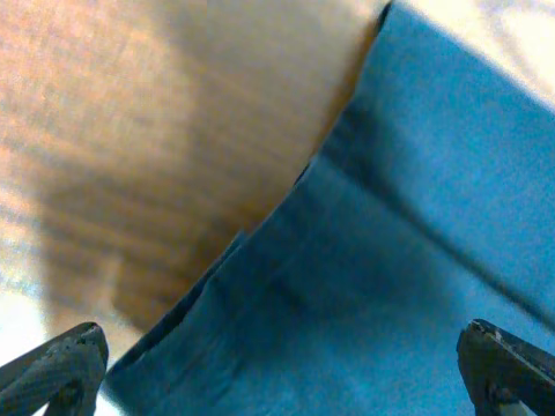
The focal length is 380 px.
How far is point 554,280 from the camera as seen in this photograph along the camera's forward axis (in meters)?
0.211

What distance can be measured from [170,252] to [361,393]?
0.105 metres

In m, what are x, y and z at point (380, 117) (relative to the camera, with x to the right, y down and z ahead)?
(0.049, -0.043, 0.176)

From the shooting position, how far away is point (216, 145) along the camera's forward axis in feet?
0.484

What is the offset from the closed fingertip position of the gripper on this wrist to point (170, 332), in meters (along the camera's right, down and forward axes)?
(-0.040, 0.011, 0.042)

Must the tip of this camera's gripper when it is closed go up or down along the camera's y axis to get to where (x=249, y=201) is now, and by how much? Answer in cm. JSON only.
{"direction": "up", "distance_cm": 3.6}

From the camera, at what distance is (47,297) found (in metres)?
0.124

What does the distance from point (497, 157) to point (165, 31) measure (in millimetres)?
177

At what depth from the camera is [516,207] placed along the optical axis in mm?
205

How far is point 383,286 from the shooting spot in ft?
0.565

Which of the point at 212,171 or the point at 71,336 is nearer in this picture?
the point at 71,336

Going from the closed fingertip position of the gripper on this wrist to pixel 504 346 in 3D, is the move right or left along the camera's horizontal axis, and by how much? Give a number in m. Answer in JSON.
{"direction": "right", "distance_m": 0.048}

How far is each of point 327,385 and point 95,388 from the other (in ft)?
0.330

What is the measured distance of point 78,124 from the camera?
130mm

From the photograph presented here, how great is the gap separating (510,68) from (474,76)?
31mm

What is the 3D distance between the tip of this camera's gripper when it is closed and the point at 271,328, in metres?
0.061

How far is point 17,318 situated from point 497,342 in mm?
138

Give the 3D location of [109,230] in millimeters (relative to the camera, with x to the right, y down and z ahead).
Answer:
(-59, 8, 132)

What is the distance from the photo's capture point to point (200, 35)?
0.148m

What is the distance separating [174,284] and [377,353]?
9.6cm

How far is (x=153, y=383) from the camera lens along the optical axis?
134 millimetres

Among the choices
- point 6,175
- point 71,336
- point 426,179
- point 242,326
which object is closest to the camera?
point 71,336

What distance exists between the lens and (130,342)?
13.2 cm

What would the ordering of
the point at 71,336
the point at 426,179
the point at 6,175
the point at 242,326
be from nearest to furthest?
the point at 71,336, the point at 6,175, the point at 242,326, the point at 426,179

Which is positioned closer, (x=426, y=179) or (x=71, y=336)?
(x=71, y=336)

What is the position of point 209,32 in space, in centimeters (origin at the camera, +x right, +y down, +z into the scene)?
(-2.7, -7.0, 14.9)

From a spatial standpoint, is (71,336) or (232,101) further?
(232,101)
